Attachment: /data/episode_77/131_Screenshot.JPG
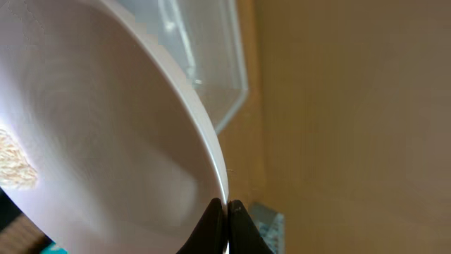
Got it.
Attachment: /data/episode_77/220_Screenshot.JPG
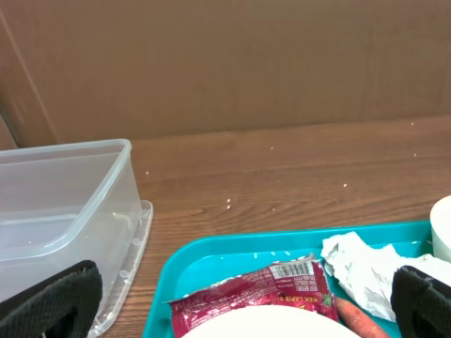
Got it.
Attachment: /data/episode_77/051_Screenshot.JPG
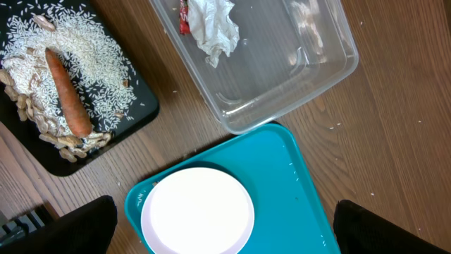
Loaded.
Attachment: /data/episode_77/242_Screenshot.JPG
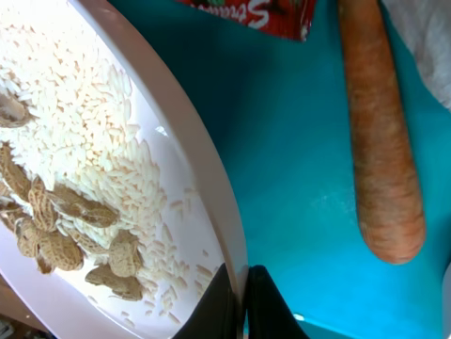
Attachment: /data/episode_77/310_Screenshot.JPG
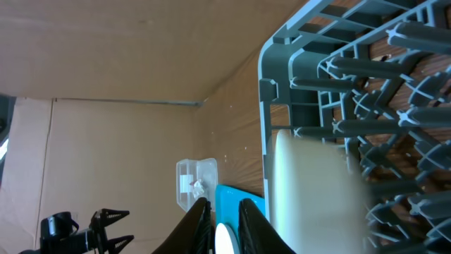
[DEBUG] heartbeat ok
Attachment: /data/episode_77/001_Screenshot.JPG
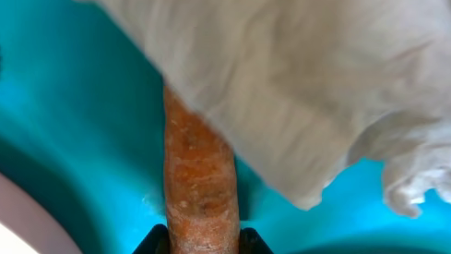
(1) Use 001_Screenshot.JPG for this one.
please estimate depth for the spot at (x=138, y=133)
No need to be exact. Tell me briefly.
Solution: 86 mm from the camera.
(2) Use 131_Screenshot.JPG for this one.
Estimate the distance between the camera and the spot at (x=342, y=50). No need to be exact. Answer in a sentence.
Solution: It's about 484 mm away.
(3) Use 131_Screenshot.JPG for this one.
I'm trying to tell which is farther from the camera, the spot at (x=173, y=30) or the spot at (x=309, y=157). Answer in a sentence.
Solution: The spot at (x=309, y=157) sits farther back.
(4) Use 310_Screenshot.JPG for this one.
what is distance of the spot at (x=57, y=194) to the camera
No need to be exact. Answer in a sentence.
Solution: It's about 988 mm away.
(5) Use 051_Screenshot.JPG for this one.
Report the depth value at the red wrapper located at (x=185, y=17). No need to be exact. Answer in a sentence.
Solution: It's 309 mm away.
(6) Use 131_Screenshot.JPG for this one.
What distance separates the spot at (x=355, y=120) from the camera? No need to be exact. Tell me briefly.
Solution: Around 559 mm.
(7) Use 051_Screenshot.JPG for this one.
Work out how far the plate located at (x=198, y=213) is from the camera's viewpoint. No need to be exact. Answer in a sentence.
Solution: Its depth is about 383 mm.
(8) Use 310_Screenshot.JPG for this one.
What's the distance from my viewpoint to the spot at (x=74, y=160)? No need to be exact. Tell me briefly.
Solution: 1021 mm from the camera.
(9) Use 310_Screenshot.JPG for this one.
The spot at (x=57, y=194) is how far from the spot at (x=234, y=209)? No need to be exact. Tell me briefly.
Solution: Estimated: 841 mm.
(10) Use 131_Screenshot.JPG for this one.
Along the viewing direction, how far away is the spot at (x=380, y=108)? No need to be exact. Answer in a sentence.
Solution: I'd say 510 mm.
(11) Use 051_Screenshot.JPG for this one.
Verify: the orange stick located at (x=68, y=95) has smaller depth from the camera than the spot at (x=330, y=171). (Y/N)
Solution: Y
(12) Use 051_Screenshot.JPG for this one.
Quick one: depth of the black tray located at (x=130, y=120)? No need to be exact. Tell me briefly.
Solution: Roughly 346 mm from the viewpoint.
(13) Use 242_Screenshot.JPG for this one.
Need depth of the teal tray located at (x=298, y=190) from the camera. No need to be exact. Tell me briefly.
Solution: Close to 161 mm.
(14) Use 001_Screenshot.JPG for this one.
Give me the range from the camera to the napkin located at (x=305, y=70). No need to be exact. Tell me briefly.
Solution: 67 mm or so.
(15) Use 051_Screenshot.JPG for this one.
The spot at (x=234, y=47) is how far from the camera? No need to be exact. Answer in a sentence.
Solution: It's roughly 308 mm from the lens.
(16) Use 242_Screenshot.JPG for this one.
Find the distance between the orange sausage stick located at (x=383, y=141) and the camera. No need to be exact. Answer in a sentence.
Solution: That's 115 mm.
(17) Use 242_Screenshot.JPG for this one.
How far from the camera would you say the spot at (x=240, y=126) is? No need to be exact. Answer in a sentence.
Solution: The camera is 156 mm from the spot at (x=240, y=126).
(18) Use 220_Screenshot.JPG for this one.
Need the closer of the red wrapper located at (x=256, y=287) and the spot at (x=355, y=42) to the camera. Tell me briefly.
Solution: Going with the red wrapper located at (x=256, y=287).
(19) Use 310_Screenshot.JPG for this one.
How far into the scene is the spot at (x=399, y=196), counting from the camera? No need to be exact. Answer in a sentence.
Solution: Its depth is about 219 mm.
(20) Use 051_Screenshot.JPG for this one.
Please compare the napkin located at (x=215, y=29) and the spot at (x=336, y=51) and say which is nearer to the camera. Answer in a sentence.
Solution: The nearer one is the napkin located at (x=215, y=29).
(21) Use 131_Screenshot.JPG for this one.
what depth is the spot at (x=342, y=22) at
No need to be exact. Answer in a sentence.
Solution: It's about 455 mm away.
